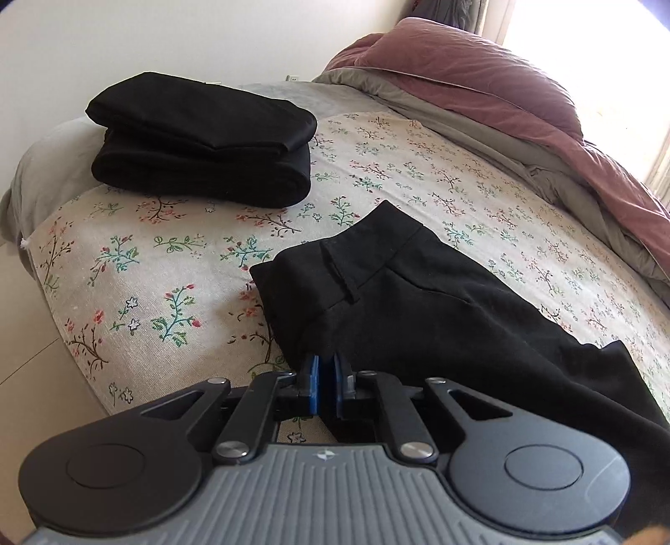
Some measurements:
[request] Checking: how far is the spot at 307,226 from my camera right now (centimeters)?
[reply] around 29.2 cm
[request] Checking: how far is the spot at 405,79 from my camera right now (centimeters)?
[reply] around 71.4 cm
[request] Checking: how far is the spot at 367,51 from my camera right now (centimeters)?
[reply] around 71.7 cm
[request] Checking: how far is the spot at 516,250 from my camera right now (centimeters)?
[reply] around 36.4 cm
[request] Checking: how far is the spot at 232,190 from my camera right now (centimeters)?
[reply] around 27.9 cm
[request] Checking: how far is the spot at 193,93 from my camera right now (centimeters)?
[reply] around 29.4 cm
